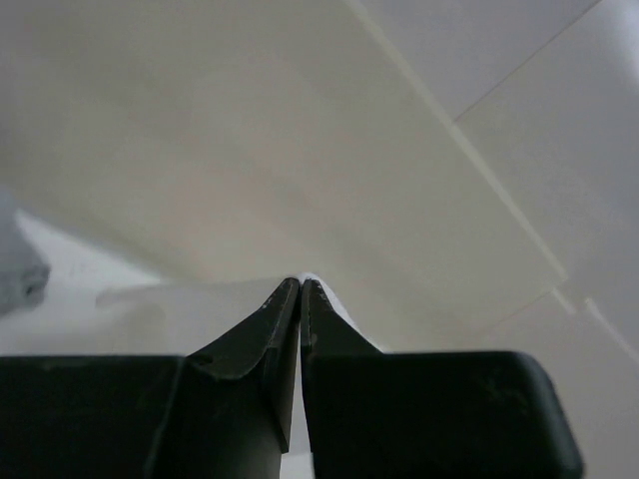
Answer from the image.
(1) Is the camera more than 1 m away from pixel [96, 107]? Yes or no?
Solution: No
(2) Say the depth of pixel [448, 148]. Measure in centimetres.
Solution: That's 64.6 cm.
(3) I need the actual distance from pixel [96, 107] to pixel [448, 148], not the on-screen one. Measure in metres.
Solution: 0.540 m or so.
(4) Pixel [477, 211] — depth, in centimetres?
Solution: Around 74.0 cm.
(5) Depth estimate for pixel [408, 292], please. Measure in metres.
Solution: It's about 0.860 m away.
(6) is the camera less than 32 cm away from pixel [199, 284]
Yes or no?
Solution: No
